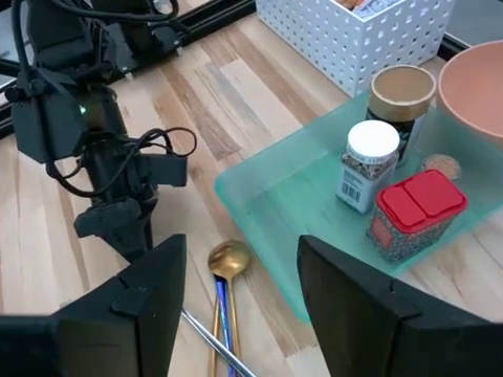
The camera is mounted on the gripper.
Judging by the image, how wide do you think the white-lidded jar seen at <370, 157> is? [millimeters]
49 millimeters

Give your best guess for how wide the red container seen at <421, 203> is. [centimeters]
9.2 centimeters

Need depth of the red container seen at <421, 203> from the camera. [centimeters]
30.3 centimeters

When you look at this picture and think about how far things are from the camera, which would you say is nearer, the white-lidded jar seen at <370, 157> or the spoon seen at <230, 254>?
the white-lidded jar

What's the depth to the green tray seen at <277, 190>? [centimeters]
44.3 centimeters

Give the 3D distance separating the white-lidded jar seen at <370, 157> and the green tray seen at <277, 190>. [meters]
0.146 meters

